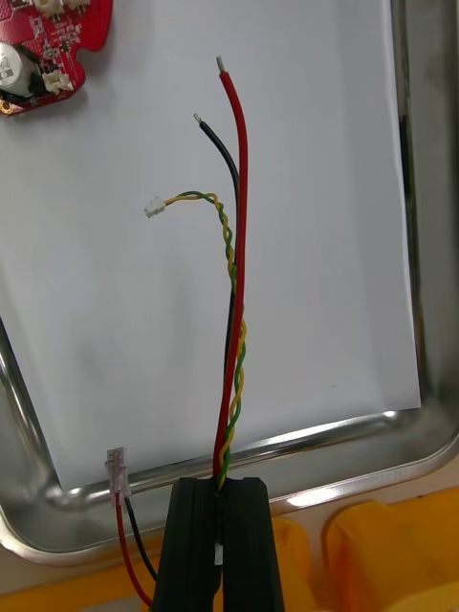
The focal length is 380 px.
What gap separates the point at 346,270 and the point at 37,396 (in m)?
0.176

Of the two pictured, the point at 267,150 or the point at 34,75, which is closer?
the point at 34,75

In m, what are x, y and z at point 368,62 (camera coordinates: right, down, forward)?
(0.070, -0.115, 0.176)

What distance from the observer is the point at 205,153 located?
177mm

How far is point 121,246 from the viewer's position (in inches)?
7.20

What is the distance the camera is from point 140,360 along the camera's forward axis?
0.652 feet

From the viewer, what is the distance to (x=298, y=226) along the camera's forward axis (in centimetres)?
19.1

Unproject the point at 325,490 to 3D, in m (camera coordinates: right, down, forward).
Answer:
(0.055, 0.098, 0.200)

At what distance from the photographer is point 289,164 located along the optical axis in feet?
0.602

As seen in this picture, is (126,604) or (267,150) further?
(126,604)

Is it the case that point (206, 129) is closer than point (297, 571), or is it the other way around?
point (206, 129)

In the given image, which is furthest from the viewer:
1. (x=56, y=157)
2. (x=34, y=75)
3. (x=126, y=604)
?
(x=126, y=604)

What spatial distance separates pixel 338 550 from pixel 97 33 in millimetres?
299

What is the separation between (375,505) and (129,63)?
28.4 cm

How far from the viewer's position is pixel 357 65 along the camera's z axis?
0.176m

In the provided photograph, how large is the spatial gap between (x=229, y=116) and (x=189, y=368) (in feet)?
0.416

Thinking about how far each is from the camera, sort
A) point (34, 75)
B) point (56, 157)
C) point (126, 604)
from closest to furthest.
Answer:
point (34, 75)
point (56, 157)
point (126, 604)

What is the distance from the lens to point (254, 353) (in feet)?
0.673

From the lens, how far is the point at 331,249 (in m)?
0.196

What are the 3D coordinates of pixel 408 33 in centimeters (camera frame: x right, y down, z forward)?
(8.6, -12.5, 17.2)

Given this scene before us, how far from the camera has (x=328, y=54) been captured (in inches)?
6.81

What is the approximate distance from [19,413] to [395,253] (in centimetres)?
21.6
